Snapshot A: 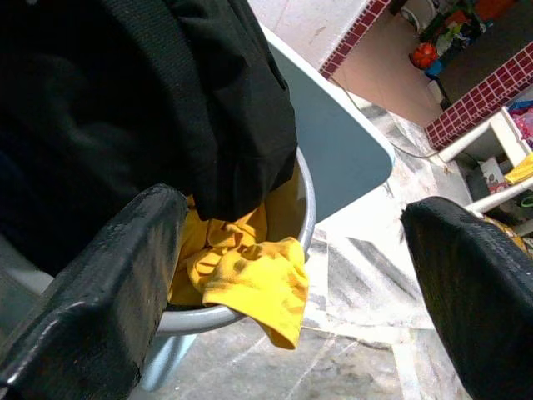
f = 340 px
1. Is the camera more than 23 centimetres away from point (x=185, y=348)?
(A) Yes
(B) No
(A)
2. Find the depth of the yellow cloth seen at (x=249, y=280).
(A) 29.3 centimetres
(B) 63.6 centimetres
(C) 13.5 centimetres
(A)
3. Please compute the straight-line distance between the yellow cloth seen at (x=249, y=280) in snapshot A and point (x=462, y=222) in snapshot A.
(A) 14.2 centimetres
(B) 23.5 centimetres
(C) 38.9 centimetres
(B)
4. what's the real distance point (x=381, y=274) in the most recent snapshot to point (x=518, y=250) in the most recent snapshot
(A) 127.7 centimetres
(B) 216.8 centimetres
(A)
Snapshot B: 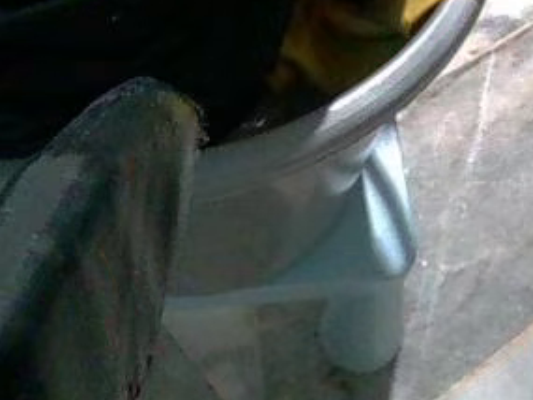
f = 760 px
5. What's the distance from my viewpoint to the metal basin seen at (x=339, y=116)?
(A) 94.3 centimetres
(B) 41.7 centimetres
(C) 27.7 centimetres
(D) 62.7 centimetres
(C)
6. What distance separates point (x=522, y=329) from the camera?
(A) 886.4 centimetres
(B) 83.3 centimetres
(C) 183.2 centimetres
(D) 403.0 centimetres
(B)
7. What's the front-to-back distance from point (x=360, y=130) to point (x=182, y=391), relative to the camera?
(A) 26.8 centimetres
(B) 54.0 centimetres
(B)
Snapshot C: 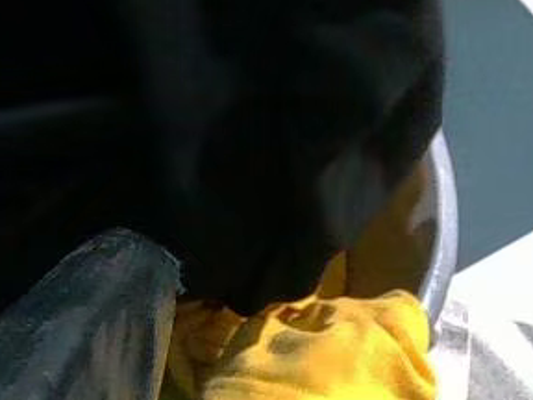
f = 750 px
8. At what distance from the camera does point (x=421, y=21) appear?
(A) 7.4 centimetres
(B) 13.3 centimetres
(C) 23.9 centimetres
(C)
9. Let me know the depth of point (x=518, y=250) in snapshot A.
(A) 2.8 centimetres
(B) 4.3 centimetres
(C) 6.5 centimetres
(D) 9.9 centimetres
(C)
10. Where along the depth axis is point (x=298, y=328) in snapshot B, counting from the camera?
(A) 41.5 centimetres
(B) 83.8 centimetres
(B)
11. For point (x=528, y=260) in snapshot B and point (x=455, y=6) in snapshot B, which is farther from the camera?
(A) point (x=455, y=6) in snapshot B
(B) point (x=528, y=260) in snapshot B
(B)
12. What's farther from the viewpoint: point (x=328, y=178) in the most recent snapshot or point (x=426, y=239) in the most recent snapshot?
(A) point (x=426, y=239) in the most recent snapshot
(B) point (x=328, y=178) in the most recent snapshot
(A)
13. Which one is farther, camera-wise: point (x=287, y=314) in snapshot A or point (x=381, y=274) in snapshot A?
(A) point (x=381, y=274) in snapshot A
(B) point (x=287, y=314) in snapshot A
(A)
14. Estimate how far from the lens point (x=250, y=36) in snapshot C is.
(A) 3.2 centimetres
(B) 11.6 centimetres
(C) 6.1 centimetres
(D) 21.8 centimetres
(D)
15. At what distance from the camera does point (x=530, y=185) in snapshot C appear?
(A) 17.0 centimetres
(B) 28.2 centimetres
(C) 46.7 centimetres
(C)
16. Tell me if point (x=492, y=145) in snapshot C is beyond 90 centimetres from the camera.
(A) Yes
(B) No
(B)
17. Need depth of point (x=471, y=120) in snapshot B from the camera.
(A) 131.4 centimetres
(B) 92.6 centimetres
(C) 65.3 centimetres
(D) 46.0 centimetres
(B)
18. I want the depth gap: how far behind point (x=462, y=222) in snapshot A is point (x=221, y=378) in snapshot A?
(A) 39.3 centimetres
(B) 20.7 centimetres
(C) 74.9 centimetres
(C)
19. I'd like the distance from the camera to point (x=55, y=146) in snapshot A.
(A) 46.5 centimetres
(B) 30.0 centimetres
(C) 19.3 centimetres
(C)
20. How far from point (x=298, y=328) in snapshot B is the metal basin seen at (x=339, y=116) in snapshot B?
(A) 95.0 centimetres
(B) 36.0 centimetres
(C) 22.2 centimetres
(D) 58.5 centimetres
(D)
